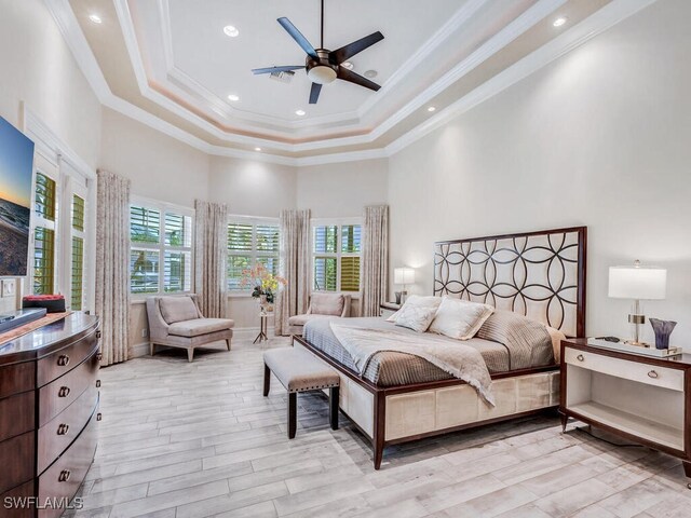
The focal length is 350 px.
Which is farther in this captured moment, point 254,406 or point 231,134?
point 231,134

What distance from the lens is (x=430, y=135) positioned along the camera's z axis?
5445mm

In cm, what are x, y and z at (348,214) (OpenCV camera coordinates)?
(5, -88, 688)

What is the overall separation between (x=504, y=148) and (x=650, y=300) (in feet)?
7.29

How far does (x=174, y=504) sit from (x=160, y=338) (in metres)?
3.64

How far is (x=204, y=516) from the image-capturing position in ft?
6.34

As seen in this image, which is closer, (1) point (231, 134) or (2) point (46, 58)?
(2) point (46, 58)

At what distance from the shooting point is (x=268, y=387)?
12.2 feet

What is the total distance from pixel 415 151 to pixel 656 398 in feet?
14.4

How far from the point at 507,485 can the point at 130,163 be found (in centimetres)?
585

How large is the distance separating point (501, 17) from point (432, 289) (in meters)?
3.43

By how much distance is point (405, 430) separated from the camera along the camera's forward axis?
2559 millimetres

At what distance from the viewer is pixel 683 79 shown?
266 centimetres

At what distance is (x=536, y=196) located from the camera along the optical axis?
377 centimetres

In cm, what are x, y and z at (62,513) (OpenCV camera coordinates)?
(-148, 133, 182)

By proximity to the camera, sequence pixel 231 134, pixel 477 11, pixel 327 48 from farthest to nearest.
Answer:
pixel 231 134 → pixel 327 48 → pixel 477 11

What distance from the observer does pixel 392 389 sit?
8.28 feet

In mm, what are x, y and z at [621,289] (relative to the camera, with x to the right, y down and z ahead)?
(2071, 231, 2617)

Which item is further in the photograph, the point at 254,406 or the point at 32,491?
the point at 254,406

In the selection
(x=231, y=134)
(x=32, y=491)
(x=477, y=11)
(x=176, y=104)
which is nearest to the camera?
(x=32, y=491)

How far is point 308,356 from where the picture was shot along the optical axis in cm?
346

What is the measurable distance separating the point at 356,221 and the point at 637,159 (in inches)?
178

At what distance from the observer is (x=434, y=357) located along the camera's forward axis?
9.03 ft
